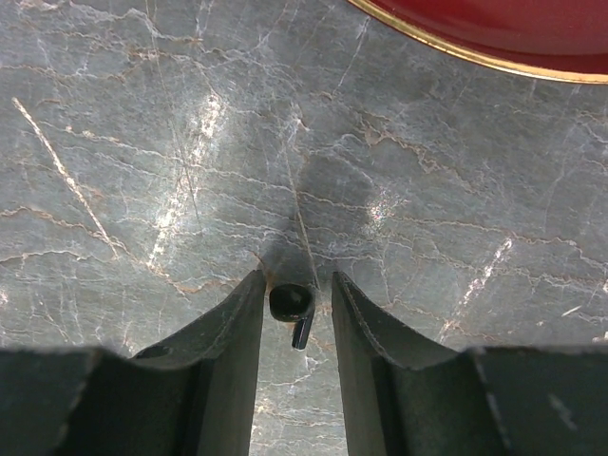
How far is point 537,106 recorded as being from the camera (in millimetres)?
131

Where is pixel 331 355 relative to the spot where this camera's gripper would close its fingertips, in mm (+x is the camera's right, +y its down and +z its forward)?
(15, 35, 14)

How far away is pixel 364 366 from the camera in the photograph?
0.074 metres

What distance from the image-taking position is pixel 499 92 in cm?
12.9

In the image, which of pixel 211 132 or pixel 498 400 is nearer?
pixel 498 400

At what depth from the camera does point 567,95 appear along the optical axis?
129 millimetres

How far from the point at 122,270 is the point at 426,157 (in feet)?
0.423

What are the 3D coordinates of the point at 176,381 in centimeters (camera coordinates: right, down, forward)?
(-1.5, 1.8, 4.5)

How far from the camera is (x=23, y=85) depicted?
0.132m

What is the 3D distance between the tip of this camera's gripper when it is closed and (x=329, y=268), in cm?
1.4

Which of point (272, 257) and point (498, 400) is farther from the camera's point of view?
point (272, 257)

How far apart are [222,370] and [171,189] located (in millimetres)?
91

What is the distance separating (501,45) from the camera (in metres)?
0.122

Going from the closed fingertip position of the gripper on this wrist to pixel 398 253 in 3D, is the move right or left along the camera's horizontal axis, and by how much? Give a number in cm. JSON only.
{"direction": "right", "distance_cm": 4.0}

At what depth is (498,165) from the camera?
137 millimetres

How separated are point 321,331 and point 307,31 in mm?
116

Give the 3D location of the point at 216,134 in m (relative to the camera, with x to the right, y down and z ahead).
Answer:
(-0.032, -0.035, 0.136)

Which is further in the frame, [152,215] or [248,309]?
[152,215]

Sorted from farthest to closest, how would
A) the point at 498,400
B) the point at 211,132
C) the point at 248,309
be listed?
1. the point at 211,132
2. the point at 248,309
3. the point at 498,400

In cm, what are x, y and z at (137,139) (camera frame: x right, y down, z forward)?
(-6.1, -3.3, 13.7)

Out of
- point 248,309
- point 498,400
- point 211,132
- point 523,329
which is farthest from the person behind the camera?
point 523,329

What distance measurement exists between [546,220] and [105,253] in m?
0.176

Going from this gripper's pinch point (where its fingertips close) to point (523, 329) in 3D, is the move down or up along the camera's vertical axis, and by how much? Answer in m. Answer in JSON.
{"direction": "down", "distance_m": 0.022}

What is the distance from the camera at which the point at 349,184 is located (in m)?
0.140

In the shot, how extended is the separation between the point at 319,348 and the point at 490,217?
0.290 feet

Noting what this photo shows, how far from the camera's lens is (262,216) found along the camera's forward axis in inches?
5.70

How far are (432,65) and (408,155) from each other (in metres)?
0.031
